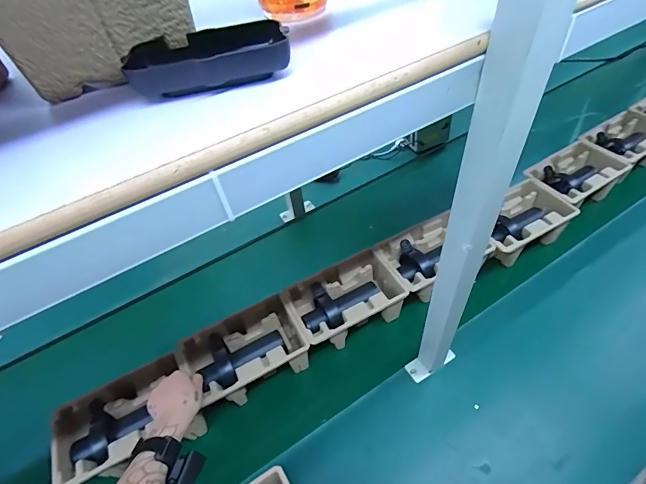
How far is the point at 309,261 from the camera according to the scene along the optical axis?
1171mm

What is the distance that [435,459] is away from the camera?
0.62 metres

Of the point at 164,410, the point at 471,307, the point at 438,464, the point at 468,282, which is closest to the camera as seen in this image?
the point at 468,282

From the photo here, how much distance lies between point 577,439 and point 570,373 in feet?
0.40

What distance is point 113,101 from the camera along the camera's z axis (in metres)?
0.27

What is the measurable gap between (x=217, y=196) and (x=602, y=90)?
239.4 cm

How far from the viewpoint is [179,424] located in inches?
20.52

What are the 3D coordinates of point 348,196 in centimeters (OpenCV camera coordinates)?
(8.0, -14.0, 113.0)

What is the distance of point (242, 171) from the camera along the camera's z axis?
0.776ft

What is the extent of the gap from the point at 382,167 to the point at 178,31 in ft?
3.05

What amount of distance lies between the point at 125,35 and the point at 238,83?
0.292ft

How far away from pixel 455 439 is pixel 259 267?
0.68m

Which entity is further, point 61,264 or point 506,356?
point 506,356

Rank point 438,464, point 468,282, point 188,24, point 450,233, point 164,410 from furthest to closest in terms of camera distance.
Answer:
point 438,464 > point 164,410 > point 468,282 > point 450,233 > point 188,24

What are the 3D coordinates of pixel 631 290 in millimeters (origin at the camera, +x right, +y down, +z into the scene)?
(699, 110, 812)

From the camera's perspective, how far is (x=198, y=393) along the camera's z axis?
587 mm

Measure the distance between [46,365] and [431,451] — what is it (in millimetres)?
919

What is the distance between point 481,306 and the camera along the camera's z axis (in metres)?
0.81

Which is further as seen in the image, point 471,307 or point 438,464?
point 471,307

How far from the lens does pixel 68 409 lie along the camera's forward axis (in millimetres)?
632

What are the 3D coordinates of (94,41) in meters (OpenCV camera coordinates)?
(-0.159, -0.140, 0.258)

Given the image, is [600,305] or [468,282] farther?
[600,305]

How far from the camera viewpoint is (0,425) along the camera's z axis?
3.085 ft
